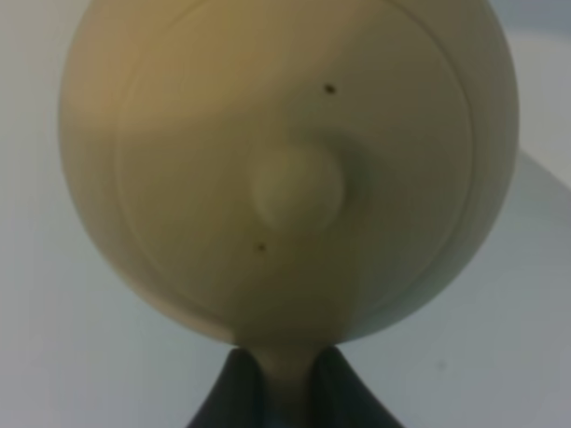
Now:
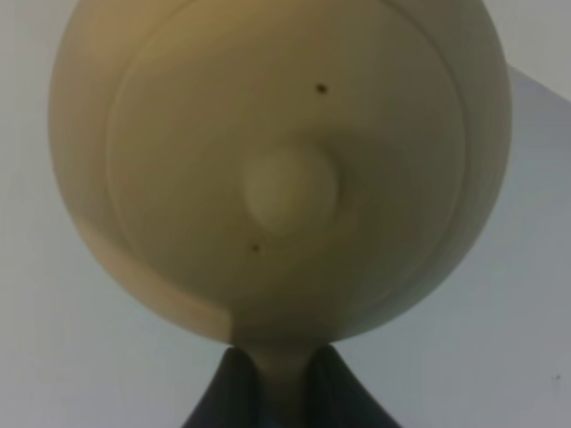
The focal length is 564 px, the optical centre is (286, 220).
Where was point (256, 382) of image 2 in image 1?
on the gripper
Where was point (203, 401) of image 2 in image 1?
on the gripper
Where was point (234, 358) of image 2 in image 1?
on the gripper
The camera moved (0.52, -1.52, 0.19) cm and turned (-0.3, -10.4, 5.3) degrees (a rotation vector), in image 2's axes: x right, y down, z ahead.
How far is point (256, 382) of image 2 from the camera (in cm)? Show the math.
Same point in image 1: it moves with the camera, so can't triangulate
Depth by eye: about 10.4 cm
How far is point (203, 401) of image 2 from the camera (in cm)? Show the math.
Same point in image 1: it moves with the camera, so can't triangulate
Depth by eye: about 9.5 cm
